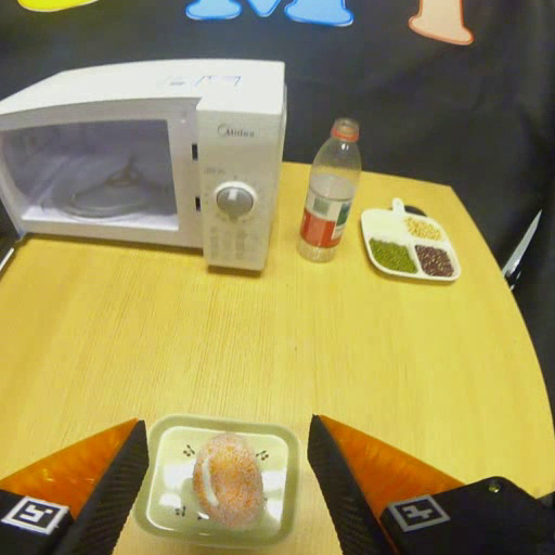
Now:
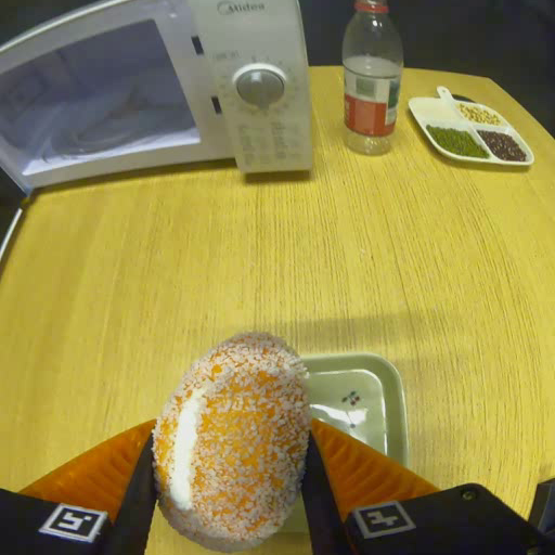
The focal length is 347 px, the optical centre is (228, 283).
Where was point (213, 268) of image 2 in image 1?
[167, 338]
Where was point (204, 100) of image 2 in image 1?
[189, 198]
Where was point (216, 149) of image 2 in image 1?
[189, 238]
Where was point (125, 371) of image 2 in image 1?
[83, 407]
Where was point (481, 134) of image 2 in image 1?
[418, 249]
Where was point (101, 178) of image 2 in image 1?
[88, 238]
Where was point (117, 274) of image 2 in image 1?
[89, 328]
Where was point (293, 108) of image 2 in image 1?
[257, 221]
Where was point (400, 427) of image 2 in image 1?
[293, 479]
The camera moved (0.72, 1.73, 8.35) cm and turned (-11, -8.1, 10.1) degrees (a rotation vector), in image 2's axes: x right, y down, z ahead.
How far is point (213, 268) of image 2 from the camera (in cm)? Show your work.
Same point in image 1: (167, 338)
Lens distortion: too large to triangulate
Estimated depth ≈ 31.7 cm
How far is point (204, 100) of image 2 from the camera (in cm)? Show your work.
Same point in image 1: (189, 198)
Lens distortion: too large to triangulate
Estimated depth ≈ 30.0 cm
